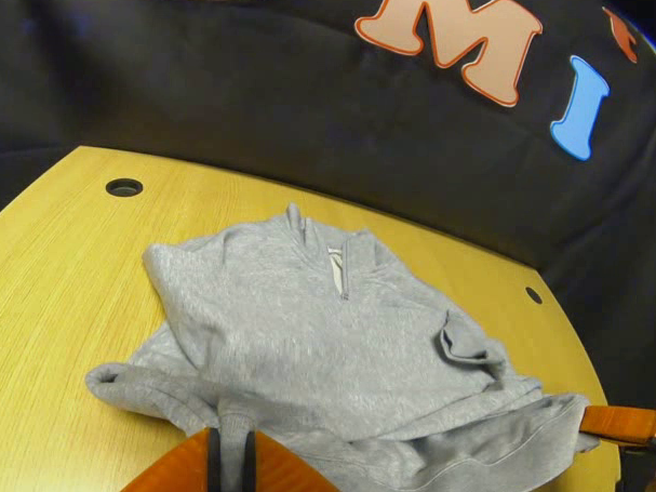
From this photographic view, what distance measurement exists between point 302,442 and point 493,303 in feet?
1.631

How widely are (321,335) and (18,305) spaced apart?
0.285 m

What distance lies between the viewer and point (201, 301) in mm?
273

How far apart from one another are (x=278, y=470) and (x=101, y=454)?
0.159 m

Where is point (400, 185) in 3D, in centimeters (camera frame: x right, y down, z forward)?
(12.7, -11.8, 58.0)

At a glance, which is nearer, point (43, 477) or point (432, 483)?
point (43, 477)

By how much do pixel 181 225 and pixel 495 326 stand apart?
19.97 inches

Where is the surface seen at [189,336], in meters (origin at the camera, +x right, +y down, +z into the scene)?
(-0.106, 0.080, 0.243)

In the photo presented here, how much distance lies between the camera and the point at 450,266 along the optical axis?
0.593 meters

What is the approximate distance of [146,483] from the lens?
0.070 metres

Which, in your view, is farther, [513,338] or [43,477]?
[513,338]

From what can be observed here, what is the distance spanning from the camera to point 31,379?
16.7 cm

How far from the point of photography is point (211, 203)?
0.467 m

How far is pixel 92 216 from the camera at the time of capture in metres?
0.348

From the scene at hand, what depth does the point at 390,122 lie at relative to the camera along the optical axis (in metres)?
0.508

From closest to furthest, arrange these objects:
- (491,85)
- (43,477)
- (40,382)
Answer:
(43,477)
(40,382)
(491,85)

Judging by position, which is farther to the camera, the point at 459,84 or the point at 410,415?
the point at 459,84

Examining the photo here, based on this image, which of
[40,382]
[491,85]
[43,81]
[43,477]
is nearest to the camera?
[43,477]

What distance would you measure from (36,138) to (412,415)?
64.9 cm

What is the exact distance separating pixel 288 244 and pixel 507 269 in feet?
1.790

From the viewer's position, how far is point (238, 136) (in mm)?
503

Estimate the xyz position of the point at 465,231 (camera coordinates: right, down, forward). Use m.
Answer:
(0.279, -0.039, 0.663)

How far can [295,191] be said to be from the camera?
58.3 centimetres
